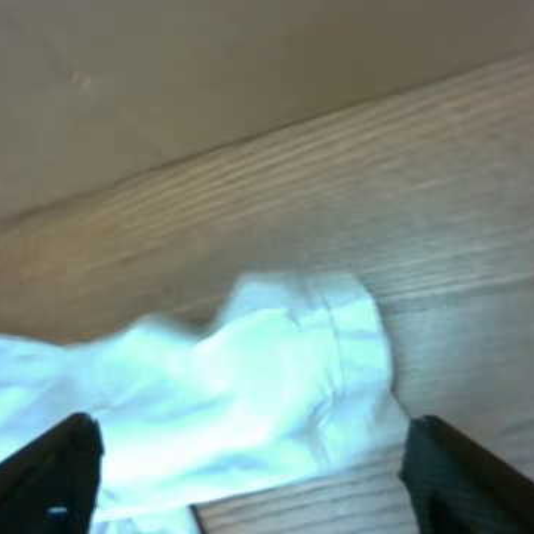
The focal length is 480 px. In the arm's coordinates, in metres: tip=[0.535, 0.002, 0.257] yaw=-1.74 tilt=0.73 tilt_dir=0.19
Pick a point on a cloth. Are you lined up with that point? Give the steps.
Cloth: pixel (242, 407)
Going straight down, the gripper lands at: (364, 402)
Offset right in the image ≈ -0.081 m
Offset up in the image ≈ -0.004 m
Image right, in the arm's axes = (cos(yaw), sin(yaw)) = (cos(-1.74), sin(-1.74)) = (-0.168, -0.986)
Image up, in the arm's axes = (-sin(yaw), cos(yaw)) = (0.986, -0.168)
Move = offset right × image right + offset up × image up = -0.081 × (-0.168, -0.986) + (-0.004) × (0.986, -0.168) = (0.010, 0.081) m
Target = tip + move = (0.535, 0.002) + (0.010, 0.081) = (0.545, 0.083) m
Length of the move = √(0.010² + 0.081²) = 0.082 m
Lined up (within 0.02 m)? 0.082 ≥ 0.02, so no
